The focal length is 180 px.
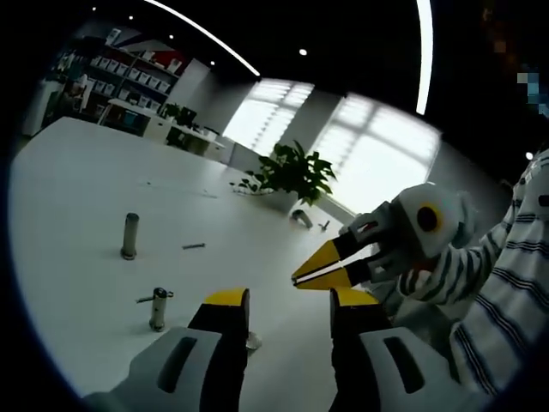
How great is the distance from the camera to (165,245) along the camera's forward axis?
0.252m

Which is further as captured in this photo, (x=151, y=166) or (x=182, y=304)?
(x=151, y=166)

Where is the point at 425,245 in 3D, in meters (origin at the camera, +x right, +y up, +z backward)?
(0.133, -0.034, -0.134)

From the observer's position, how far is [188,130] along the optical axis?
2709 mm

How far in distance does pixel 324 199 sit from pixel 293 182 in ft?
6.073

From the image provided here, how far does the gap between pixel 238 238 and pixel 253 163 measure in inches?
50.69

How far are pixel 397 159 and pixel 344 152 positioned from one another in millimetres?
831

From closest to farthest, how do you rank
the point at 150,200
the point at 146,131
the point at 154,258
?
the point at 154,258 → the point at 150,200 → the point at 146,131

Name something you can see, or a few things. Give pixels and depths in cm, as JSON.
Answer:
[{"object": "potted plant", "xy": [292, 177], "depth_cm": 90.1}, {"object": "fitted cotter pin", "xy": [147, 299], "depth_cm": 10.7}]

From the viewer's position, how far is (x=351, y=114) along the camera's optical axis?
2.573 metres

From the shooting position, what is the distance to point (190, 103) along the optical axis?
4.205 m

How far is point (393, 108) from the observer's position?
2232 millimetres

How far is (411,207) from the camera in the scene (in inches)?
5.65

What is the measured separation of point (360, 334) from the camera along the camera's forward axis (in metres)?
0.057

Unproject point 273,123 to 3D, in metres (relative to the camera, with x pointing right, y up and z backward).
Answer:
(-0.271, 1.760, -3.353)

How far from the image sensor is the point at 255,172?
1.673m

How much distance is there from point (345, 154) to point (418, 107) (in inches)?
55.87

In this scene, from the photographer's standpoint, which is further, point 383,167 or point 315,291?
point 383,167
